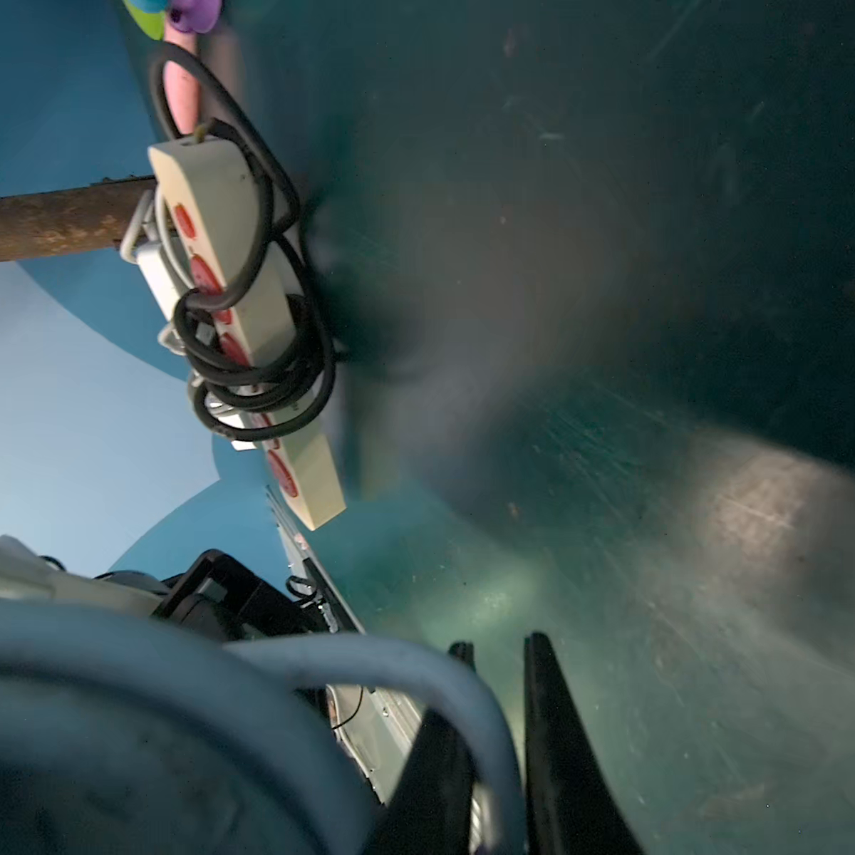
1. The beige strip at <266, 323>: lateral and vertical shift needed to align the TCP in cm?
left: 13.0 centimeters, up: 0.4 centimeters
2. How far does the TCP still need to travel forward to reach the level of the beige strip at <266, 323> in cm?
19.8 centimeters
